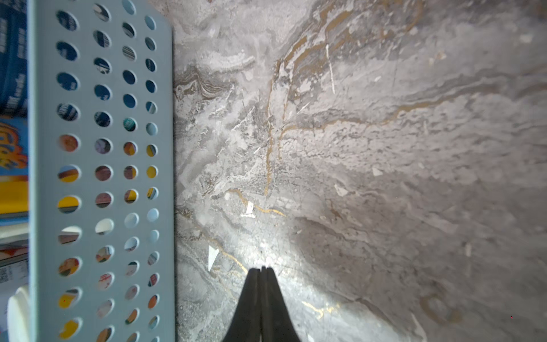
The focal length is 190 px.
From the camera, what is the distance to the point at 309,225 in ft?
0.354

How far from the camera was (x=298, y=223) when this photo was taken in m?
0.111

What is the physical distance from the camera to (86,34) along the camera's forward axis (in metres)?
0.122

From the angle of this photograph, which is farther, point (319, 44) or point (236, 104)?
point (236, 104)

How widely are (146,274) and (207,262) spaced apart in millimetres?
49

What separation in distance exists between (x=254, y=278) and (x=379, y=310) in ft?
0.215

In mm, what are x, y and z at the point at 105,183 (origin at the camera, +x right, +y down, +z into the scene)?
(-108, 9, 130)

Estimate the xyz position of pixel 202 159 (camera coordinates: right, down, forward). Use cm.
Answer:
(-4.9, -0.7, 15.2)

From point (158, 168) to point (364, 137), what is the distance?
6.01 inches

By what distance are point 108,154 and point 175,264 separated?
0.102 metres

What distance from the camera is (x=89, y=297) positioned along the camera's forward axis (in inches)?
4.86

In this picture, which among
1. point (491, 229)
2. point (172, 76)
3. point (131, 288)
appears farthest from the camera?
point (172, 76)

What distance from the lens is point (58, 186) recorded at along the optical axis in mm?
111

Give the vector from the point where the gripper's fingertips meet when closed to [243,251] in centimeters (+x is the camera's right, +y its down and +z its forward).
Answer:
(-1.5, 0.2, 3.6)

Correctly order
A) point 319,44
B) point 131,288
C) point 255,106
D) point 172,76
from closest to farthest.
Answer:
point 319,44, point 255,106, point 131,288, point 172,76

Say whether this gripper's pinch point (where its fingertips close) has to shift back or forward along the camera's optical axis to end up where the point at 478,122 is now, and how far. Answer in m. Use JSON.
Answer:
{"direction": "back", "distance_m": 0.017}

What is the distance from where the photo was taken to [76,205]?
0.395ft

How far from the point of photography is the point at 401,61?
0.088m

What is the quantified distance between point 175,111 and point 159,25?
6.5cm

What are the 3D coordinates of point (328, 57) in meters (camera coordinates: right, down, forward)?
(0.034, -0.055, 0.102)

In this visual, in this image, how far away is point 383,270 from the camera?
93 mm

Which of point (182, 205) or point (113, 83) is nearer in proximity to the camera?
point (113, 83)

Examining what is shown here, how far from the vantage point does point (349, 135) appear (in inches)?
3.85

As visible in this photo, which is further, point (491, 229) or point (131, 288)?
point (131, 288)

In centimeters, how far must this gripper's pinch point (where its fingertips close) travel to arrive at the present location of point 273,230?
2.8

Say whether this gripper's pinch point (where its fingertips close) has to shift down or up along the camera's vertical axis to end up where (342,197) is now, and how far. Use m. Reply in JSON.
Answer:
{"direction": "up", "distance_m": 0.037}
